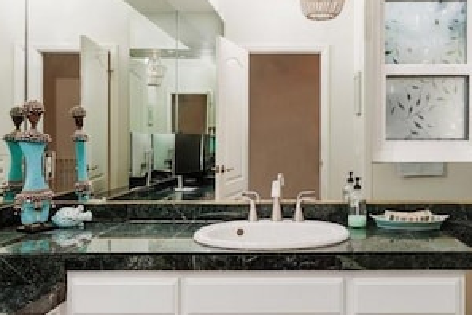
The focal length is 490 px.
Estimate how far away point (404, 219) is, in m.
2.049
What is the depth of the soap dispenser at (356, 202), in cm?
211.5
